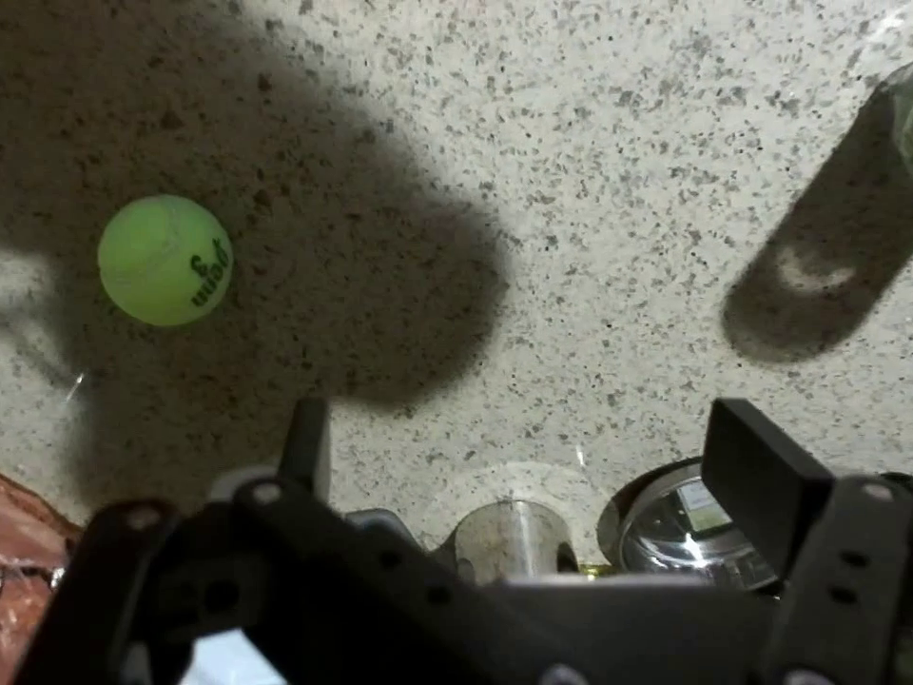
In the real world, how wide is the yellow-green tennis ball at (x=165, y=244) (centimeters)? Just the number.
6.5
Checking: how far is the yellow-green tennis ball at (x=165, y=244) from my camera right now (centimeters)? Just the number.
33.5
